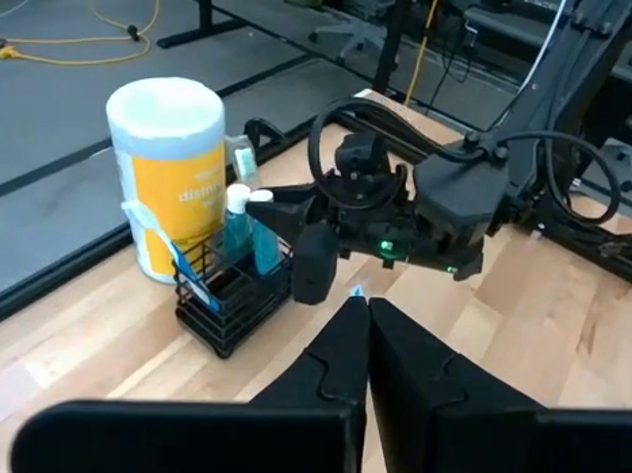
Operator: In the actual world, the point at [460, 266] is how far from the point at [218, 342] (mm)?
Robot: 262 millimeters
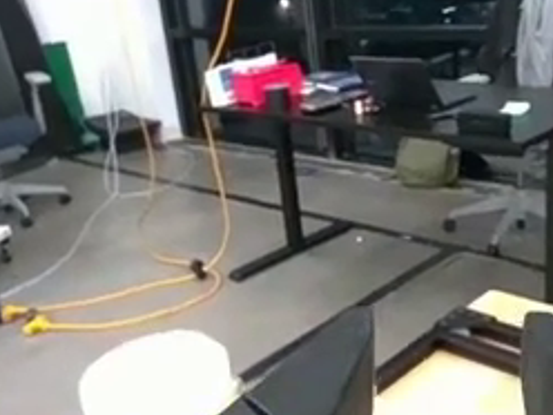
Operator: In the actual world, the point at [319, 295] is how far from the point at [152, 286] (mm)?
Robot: 799 millimeters
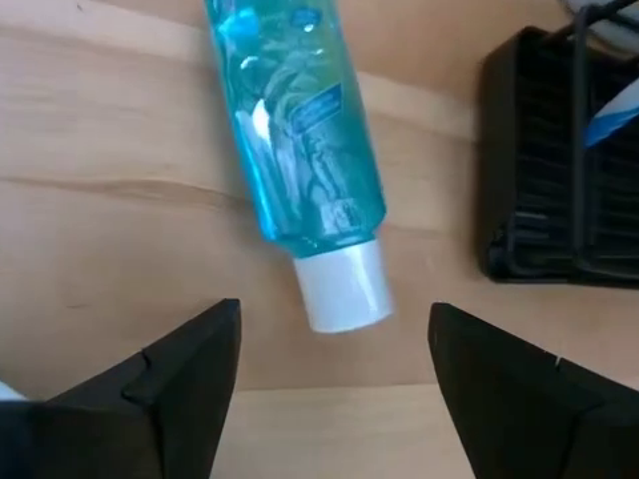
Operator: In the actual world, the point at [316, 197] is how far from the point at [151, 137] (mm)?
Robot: 43 millimeters
